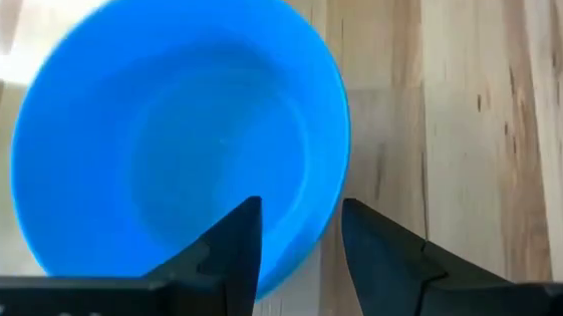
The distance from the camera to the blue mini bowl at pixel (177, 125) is 15.7 cm.
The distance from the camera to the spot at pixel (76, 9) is 18.3 cm.
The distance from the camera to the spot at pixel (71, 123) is 13.7 cm.
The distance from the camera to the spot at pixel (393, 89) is 14.7 cm.
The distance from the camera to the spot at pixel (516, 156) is 13.4 cm.
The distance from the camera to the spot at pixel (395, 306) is 7.0 cm.
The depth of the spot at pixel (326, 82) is 10.6 cm.
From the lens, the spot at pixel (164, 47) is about 14.4 cm away.
